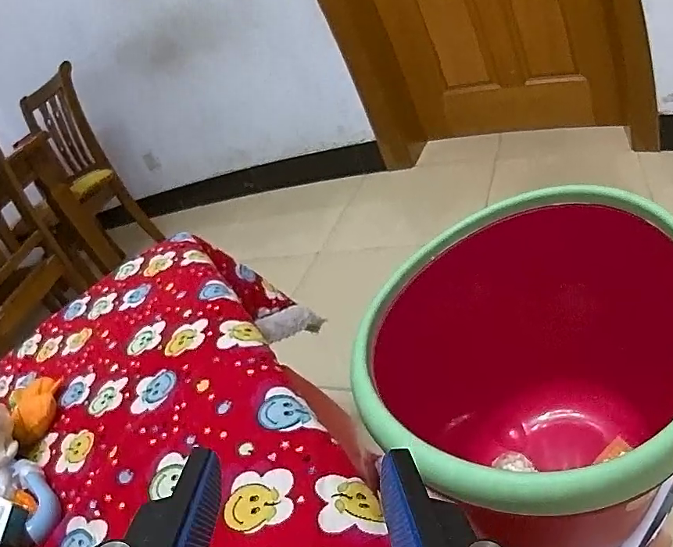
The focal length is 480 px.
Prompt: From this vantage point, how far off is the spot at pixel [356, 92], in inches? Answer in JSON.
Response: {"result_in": 63.8}

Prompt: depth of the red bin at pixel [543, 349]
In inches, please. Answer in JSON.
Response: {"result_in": 16.7}

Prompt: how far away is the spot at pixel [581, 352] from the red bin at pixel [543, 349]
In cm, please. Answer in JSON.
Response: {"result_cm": 3.8}

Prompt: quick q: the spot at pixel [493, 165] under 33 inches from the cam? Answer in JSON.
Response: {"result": false}

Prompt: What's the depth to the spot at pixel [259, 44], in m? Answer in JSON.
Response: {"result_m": 1.598}

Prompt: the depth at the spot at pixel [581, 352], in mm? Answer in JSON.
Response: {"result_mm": 410}

